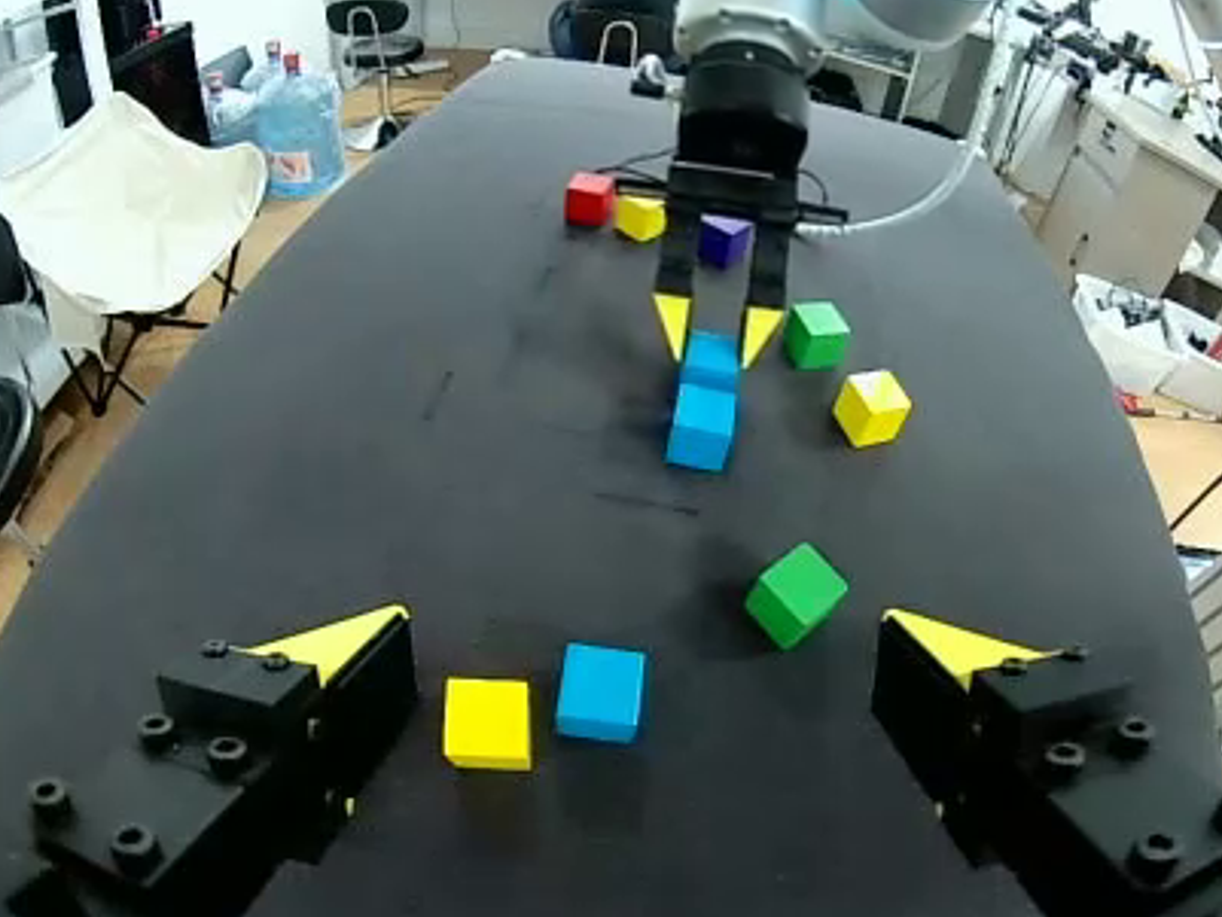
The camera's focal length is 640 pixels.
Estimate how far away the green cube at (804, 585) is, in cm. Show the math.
Actual span: about 3.9 cm
Opposite edges: (764, 626), (827, 563)
Span in pixels = sqrt((827 - 764)^2 + (626 - 563)^2) = 89 px
Depth = focal length * actual span / span in pixels = 640 * 3.9 / 89 = 28.0 cm
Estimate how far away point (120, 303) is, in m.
0.84
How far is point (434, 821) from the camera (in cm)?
19.5
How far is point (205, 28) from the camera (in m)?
1.68
